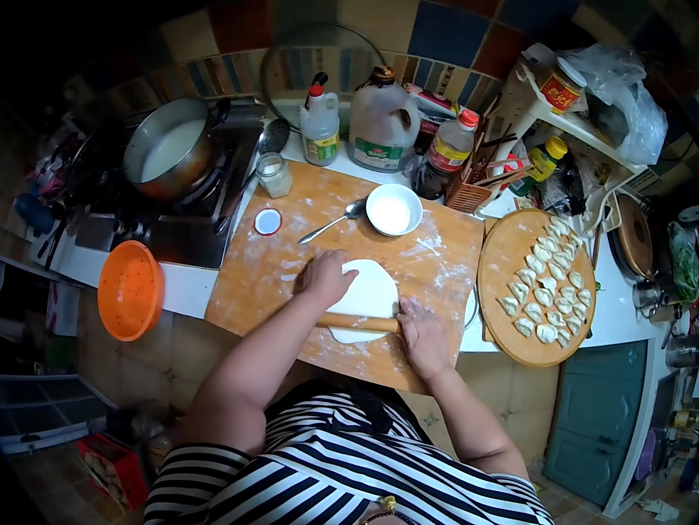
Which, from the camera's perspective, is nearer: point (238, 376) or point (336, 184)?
point (238, 376)

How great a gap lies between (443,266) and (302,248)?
0.315 meters

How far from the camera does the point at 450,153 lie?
0.443 meters

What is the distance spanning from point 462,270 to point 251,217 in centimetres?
49.9

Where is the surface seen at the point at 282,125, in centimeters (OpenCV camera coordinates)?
(-17.9, -35.8, 62.7)

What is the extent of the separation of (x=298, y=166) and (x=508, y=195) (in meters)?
0.568

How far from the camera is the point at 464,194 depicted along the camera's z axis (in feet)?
1.787

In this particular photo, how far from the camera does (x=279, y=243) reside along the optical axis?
0.582m

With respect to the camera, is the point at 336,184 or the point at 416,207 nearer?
the point at 416,207

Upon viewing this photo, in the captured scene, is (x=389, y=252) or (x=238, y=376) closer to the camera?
(x=238, y=376)

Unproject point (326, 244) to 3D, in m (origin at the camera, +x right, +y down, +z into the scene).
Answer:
(-0.051, -0.040, 0.590)

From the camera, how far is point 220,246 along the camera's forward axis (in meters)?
0.580

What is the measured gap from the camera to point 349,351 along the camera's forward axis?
1.730 feet

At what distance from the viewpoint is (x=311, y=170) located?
629 millimetres

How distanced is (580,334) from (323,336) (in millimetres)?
672

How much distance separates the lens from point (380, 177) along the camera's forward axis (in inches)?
25.34

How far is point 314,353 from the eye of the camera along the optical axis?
1.680 feet

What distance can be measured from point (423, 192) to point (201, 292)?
57.5cm

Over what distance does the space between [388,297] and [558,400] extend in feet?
5.361

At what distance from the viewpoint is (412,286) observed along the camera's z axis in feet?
1.850

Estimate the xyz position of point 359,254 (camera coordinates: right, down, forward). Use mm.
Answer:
(21, -18, 583)
